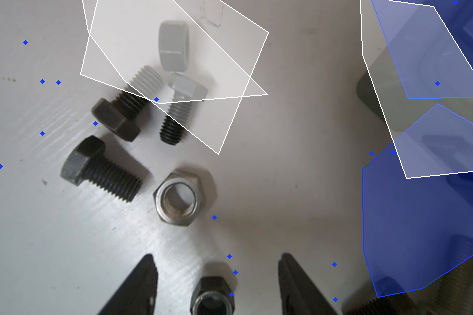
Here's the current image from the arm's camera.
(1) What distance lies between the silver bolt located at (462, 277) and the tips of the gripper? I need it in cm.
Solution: 13.4 cm away.
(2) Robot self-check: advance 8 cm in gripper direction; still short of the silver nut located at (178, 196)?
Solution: no
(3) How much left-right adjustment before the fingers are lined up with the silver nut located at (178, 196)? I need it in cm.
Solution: Looks like 2.0 cm to the left.
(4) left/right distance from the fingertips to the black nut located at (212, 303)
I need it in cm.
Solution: Probably 0.1 cm to the left.
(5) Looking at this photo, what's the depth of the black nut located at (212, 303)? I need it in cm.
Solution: Its depth is about 12.1 cm.
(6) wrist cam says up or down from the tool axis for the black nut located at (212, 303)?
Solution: In the picture, down.
